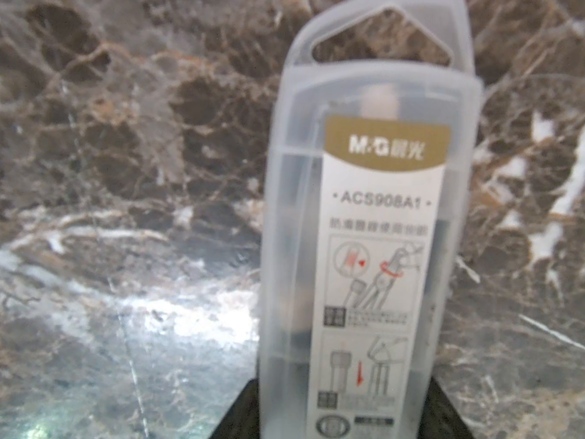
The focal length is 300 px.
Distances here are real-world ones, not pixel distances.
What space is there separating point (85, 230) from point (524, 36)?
0.408 feet

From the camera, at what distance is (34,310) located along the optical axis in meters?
0.10

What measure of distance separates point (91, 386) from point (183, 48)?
0.10m

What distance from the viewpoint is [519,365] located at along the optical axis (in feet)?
0.27

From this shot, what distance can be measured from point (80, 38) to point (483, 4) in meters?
0.10

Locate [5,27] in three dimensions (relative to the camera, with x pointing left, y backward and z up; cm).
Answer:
(6.7, -8.3, 4.3)

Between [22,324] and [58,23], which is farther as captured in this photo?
[22,324]

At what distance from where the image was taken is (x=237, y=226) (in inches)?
3.41

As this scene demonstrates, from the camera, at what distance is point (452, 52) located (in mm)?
66

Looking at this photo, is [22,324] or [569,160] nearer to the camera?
[569,160]

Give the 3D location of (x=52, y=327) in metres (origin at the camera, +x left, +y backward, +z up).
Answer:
(0.074, -0.106, -0.032)

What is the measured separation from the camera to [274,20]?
2.81 inches

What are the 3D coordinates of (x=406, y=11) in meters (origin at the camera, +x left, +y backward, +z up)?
(-0.027, -0.066, 0.045)

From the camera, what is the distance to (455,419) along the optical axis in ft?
0.22

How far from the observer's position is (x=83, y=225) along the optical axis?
0.309 feet

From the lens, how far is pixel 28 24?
82mm

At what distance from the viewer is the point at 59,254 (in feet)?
0.32

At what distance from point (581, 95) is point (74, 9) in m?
0.12

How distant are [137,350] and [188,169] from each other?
0.06m

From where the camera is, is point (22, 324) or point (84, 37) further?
point (22, 324)
